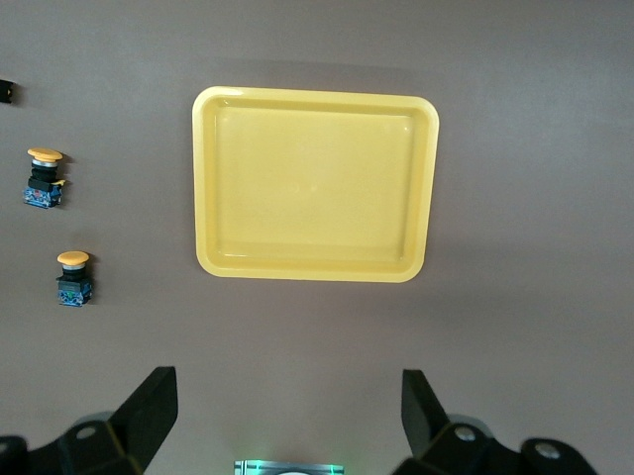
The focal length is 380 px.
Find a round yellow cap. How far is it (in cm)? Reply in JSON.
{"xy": [50, 155], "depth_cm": 51.6}
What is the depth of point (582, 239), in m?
0.593
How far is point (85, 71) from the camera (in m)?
0.518
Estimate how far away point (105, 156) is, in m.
0.546
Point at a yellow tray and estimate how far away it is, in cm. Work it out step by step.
Pixel: (313, 180)
Edge pixels: (194, 180), (431, 189)
Size in the image = sqrt((431 - 194)^2 + (189 - 180)^2) = 237 px
Physical size ≈ 33.2 cm
Distance from the camera = focal length * physical size / size in the image = 380 * 33.2 / 237 = 53.2 cm
